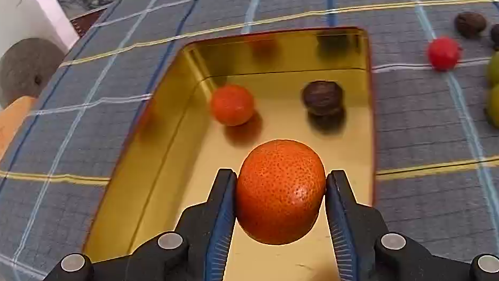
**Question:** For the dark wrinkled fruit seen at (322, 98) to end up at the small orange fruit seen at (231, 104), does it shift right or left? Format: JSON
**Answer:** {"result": "left"}

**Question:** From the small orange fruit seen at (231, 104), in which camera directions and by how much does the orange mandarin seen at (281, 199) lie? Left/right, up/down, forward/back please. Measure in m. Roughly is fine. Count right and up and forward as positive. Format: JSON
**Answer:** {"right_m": 0.04, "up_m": -0.02, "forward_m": -0.16}

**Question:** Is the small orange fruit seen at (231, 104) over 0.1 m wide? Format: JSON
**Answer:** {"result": false}

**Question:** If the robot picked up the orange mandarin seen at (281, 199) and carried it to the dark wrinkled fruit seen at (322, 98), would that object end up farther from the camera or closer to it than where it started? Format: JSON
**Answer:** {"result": "farther"}

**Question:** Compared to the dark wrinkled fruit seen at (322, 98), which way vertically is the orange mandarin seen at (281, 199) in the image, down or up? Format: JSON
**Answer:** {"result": "down"}

